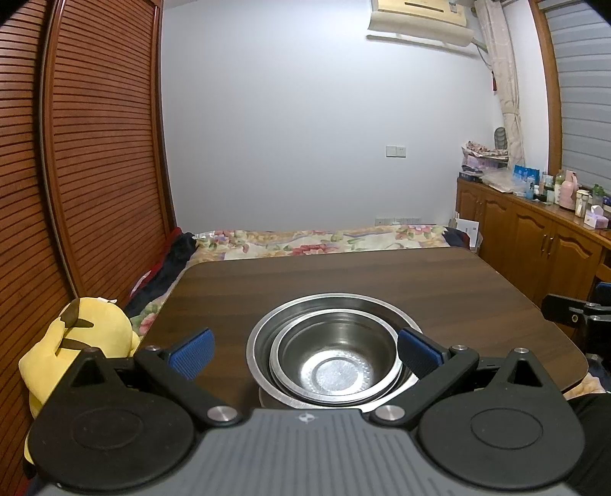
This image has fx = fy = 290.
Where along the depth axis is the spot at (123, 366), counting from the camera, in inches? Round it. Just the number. 3
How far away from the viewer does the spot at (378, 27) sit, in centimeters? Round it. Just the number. 157
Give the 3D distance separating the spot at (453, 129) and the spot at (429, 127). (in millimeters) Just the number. 244
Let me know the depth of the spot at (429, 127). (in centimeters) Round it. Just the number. 199
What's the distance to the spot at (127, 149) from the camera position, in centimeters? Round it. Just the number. 89
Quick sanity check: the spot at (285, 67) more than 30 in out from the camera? yes
